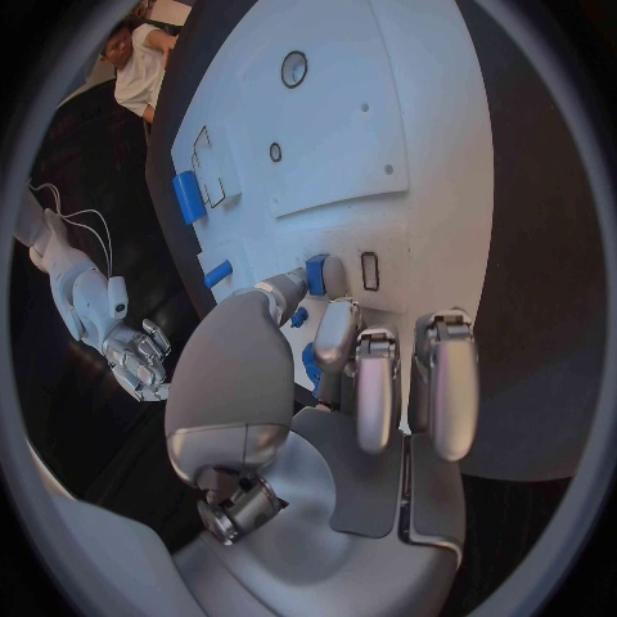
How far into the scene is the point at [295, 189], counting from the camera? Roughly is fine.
About 12 cm
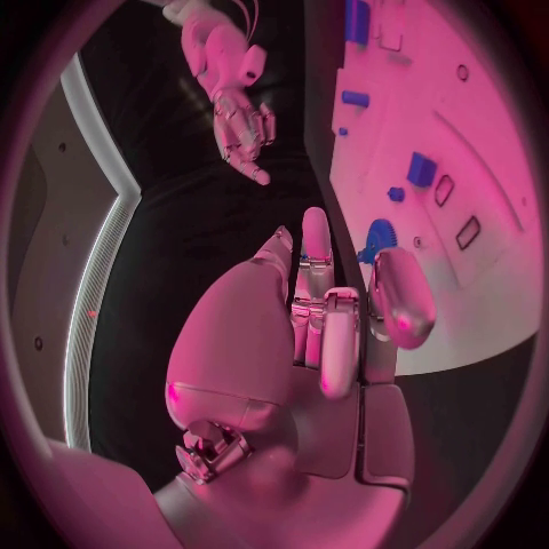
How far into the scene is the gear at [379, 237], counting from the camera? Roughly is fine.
About 18 cm
